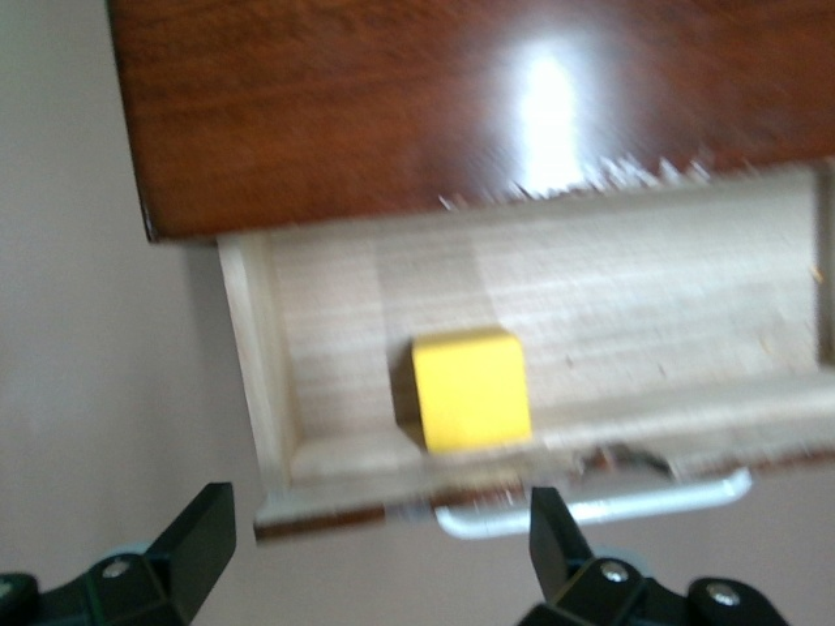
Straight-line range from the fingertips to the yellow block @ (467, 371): 8.7 cm.
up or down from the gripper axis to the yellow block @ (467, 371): Up.
